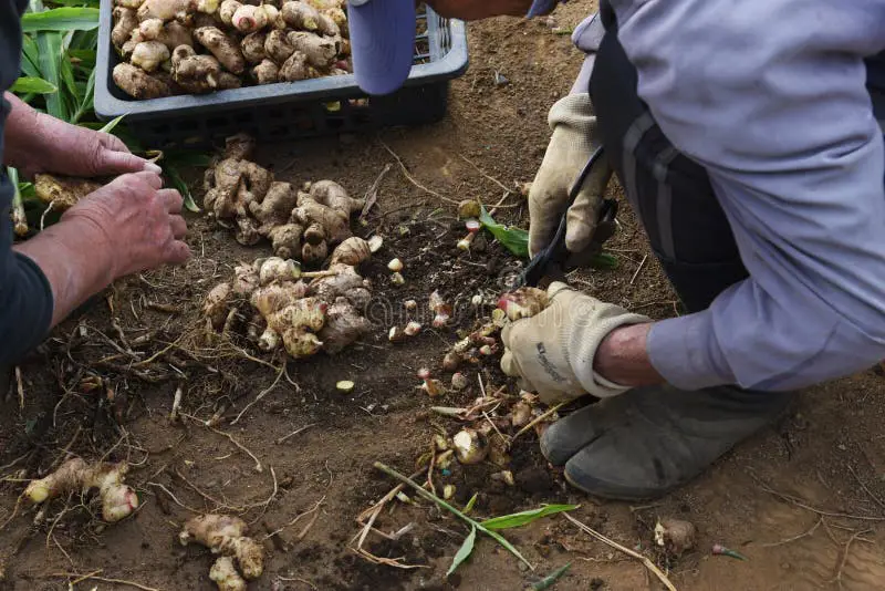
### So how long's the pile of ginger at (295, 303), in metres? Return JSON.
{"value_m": 0.19}

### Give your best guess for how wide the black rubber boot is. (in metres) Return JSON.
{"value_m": 0.11}

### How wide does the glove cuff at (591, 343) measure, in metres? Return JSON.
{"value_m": 0.09}

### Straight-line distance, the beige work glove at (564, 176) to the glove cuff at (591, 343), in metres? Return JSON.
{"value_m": 0.23}

